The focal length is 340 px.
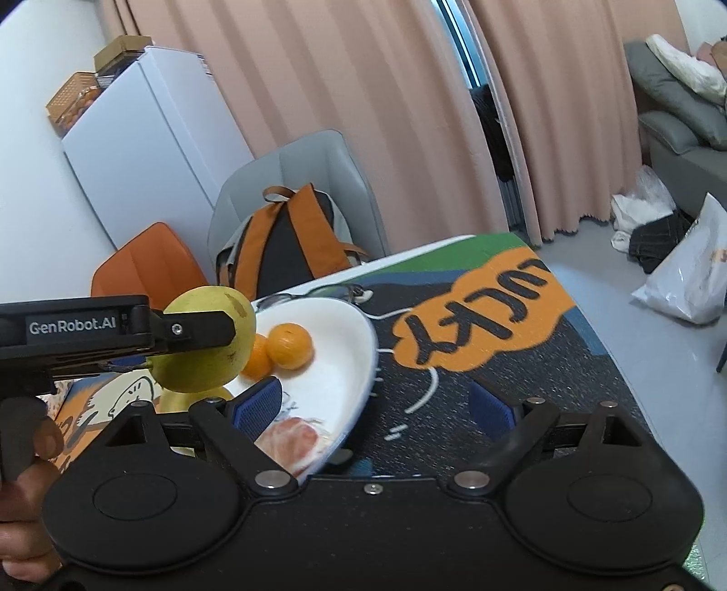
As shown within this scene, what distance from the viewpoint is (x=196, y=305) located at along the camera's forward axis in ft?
0.541

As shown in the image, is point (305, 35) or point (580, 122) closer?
point (305, 35)

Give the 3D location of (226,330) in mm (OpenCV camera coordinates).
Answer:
(-75, 16, 163)

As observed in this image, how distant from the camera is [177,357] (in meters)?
0.153

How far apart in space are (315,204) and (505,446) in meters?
0.628

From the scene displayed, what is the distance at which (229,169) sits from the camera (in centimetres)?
104.1

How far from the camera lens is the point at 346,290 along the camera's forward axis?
360 millimetres

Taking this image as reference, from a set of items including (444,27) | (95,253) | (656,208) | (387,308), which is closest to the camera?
(387,308)

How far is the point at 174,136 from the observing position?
32.97 inches

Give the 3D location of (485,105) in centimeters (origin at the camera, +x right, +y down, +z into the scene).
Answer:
(50.0, -86.5, 126.7)

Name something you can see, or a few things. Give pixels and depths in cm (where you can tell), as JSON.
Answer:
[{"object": "cartoon mat", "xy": [500, 378]}, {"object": "peeled pomelo segment", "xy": [290, 443], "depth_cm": 18.0}]

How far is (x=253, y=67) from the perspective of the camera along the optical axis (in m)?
1.106

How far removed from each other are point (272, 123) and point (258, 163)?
2.068 feet

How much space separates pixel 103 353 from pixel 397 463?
16.4cm

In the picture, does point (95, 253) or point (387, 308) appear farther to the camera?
point (95, 253)

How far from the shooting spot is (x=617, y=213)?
1323 millimetres

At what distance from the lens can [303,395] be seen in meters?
0.252

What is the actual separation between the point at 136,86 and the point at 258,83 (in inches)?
21.94
